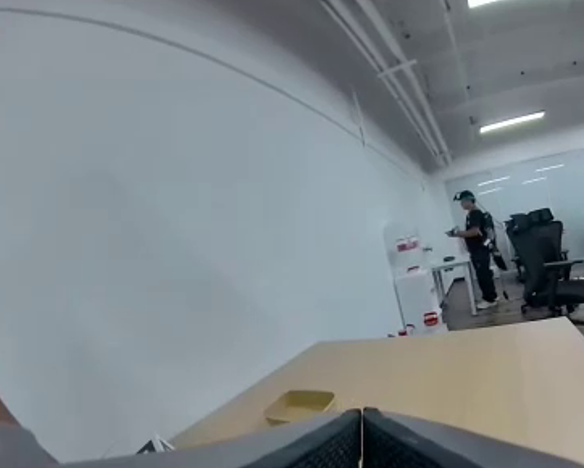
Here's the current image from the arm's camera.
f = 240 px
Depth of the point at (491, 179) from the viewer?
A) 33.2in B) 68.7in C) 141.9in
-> C)
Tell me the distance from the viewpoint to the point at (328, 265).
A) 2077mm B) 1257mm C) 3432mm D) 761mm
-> B)
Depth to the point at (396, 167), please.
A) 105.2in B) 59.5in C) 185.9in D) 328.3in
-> A)
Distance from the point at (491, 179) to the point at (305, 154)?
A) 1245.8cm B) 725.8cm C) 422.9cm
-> C)
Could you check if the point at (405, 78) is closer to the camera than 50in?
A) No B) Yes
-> A)
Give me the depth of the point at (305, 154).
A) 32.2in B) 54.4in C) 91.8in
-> B)
